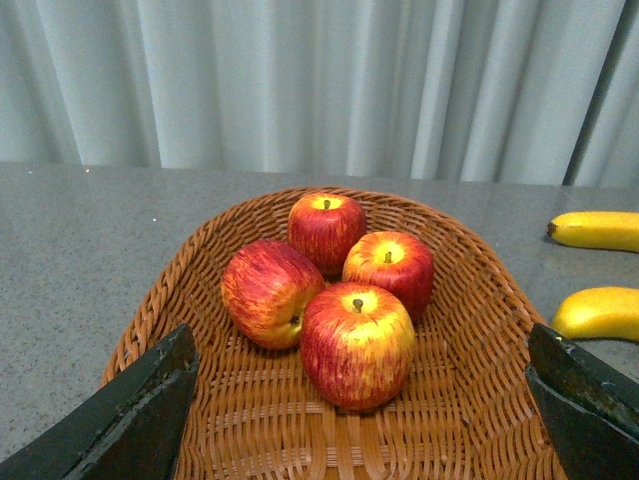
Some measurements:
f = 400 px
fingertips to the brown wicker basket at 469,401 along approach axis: 0.091 meters
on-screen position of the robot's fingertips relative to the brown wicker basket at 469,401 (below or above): above
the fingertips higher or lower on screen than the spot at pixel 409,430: higher
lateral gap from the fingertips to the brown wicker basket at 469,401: right 0.087 meters
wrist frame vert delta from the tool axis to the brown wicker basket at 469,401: down 0.141 meters
